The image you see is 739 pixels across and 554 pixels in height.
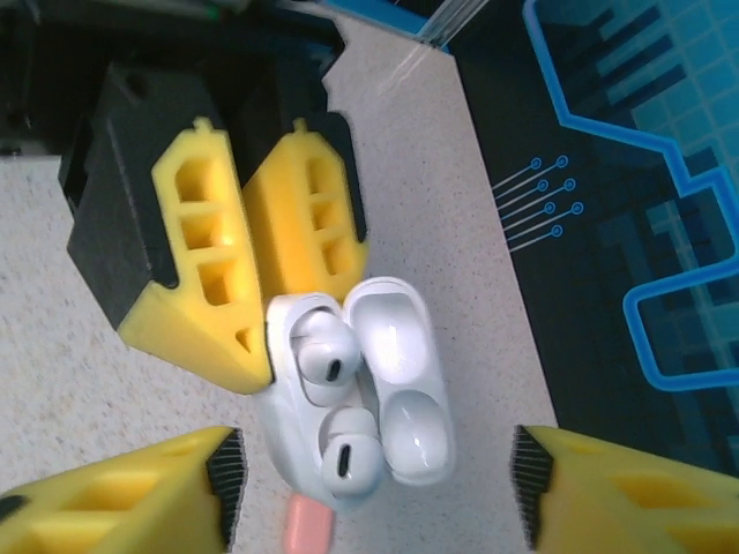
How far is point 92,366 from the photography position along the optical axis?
36.3cm

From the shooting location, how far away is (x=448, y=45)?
82.5 centimetres

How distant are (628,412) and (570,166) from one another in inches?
13.50

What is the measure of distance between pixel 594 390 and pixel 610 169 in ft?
0.989

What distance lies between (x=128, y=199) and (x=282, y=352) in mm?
47

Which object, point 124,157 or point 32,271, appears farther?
point 32,271

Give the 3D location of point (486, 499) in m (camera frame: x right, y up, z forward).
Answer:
(0.140, -0.264, 0.546)

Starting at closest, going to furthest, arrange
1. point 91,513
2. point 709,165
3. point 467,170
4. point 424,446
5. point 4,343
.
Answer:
point 91,513 < point 424,446 < point 4,343 < point 709,165 < point 467,170

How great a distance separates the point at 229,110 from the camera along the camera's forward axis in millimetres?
133

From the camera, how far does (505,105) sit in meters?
0.728

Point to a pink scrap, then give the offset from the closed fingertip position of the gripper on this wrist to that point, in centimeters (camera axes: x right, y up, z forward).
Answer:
[310, 525], offset (-5.6, -18.3, 30.7)

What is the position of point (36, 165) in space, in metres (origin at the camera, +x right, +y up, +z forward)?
(-0.287, 0.100, 0.383)

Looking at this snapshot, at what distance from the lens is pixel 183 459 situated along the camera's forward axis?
0.074 metres

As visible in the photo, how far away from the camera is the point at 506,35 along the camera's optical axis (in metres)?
0.725

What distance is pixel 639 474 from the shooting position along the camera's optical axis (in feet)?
0.226

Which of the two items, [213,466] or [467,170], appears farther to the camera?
[467,170]

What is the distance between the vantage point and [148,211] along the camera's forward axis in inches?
3.68

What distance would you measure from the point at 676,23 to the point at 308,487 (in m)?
0.672
